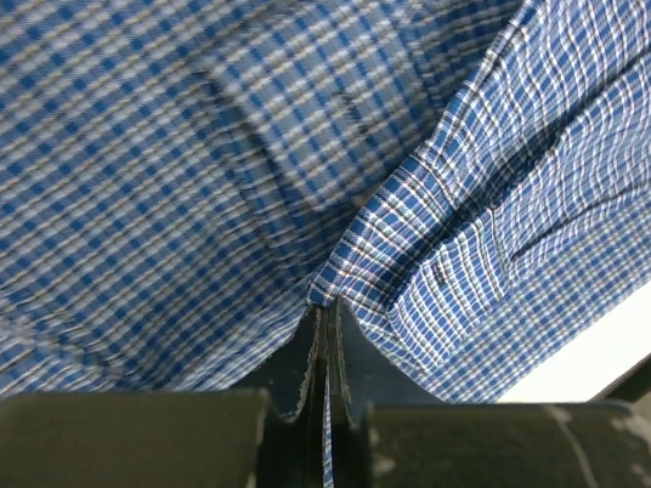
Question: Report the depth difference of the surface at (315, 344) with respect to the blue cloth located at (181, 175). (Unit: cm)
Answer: -3.8 cm

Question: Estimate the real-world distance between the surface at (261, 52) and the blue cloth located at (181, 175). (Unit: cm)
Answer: 4.3 cm

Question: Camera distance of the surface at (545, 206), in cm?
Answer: 18.1 cm

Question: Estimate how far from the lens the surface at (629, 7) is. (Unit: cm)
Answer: 15.1 cm

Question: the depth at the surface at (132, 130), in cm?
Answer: 13.1 cm

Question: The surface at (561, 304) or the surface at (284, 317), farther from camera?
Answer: The surface at (561, 304)

